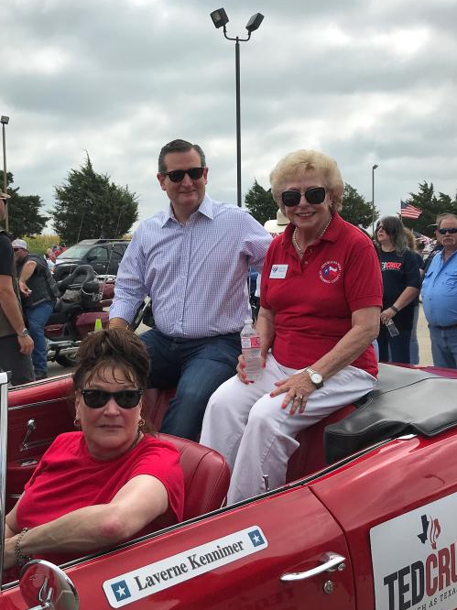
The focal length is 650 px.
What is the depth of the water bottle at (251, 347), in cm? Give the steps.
Endpoints: (249, 319), (253, 382)
True size: about 26.3 cm
Size in pixels = sqrt((253 - 249)^2 + (382 - 319)^2) = 63 px
Distance = focal length * true size / size in pixels = 650 * 26.3 / 63 = 271.3 cm
